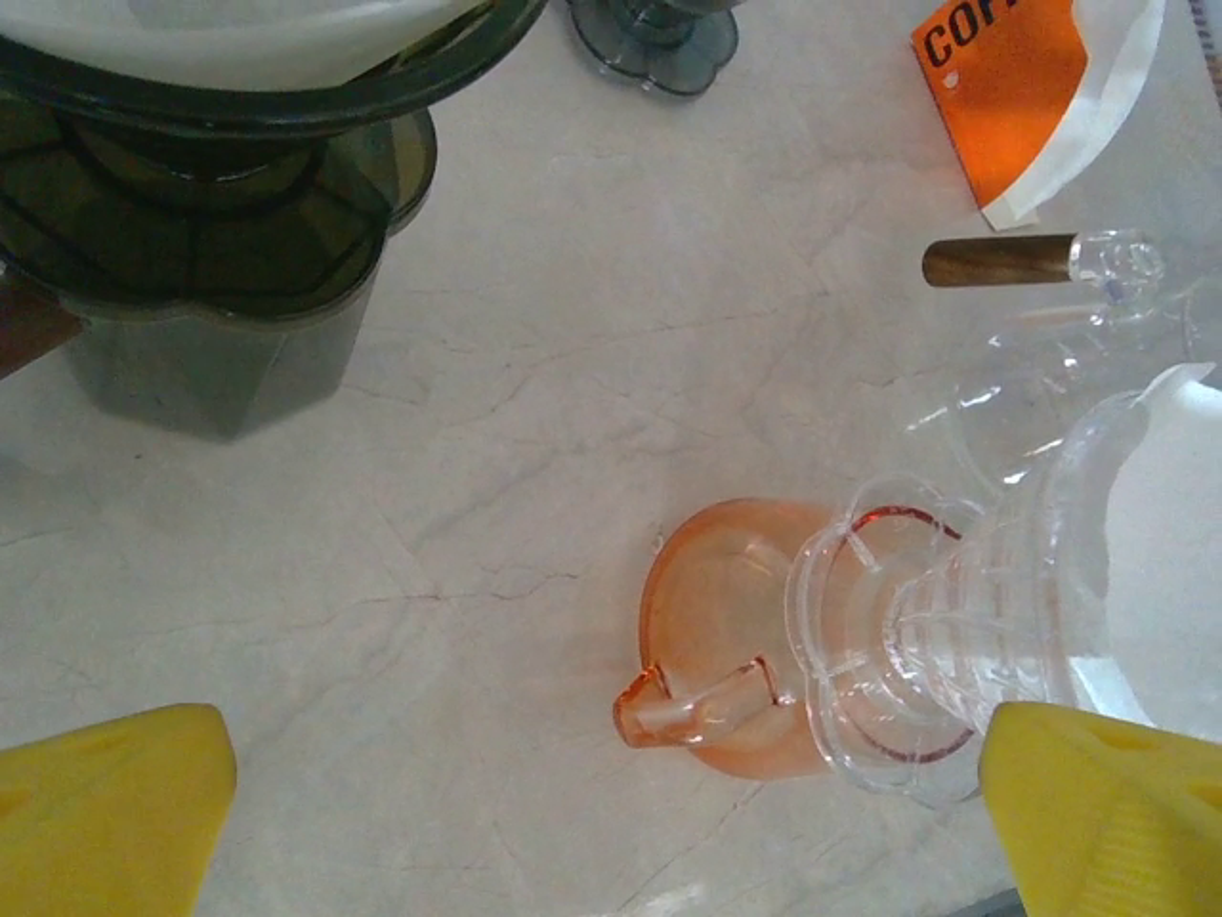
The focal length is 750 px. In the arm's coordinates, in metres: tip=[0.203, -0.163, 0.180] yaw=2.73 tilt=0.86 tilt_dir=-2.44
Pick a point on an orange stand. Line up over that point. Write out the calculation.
Orange stand: at (737, 629)
Where the gripper would land: (361, 711)
Gap right in the image ≈ 0.140 m
Gap up in the image ≈ 0.029 m
Image right, in the arm's axes = (cos(yaw), sin(yaw)) = (cos(2.73), sin(2.73)) = (-0.916, 0.400)
Image up, in the arm's axes = (-sin(yaw), cos(yaw)) = (-0.400, -0.916)
Move = gap right × image right + gap up × image up = 0.140 × (-0.916, 0.400) + 0.029 × (-0.400, -0.916) = (-0.140, 0.029) m
New position = tip + move = (0.203, -0.163) + (-0.140, 0.029) = (0.063, -0.134) m
Distance to move = √((-0.140)² + 0.029²) = 0.143 m
Lined up before moving (within 0.02 m)? 0.143 ≥ 0.02, so no
